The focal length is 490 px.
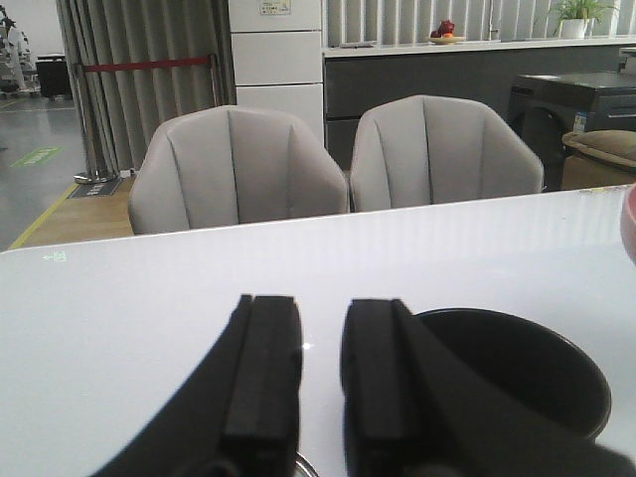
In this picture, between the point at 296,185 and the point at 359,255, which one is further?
the point at 296,185

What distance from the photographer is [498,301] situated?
638 mm

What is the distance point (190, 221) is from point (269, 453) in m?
1.125

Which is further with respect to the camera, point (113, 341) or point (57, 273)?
point (57, 273)

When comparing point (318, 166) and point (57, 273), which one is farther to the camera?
point (318, 166)

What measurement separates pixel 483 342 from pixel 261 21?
3111mm

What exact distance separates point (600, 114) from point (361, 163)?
1.282 meters

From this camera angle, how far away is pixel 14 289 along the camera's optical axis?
2.342ft

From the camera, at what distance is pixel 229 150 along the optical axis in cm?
119.8

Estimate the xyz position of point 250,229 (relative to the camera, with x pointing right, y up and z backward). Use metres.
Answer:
(-0.125, -0.023, -0.898)

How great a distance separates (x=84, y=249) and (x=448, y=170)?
2.882 ft

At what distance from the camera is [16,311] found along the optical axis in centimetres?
66.0

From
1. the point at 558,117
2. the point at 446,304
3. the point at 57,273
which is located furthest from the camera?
the point at 558,117

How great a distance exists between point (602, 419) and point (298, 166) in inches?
36.06

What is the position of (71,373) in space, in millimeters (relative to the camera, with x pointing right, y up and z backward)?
(-270, -171, -536)

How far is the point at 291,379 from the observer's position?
86 mm

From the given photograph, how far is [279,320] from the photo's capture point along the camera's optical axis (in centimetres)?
10.3

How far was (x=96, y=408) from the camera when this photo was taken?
482mm

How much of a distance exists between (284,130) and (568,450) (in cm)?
115.9

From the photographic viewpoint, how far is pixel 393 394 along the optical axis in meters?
0.086

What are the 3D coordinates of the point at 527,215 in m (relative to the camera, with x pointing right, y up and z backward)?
(0.389, 0.002, -0.916)

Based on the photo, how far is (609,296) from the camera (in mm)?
639

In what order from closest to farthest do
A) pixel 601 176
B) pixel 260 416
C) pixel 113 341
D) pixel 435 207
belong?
pixel 260 416
pixel 113 341
pixel 435 207
pixel 601 176
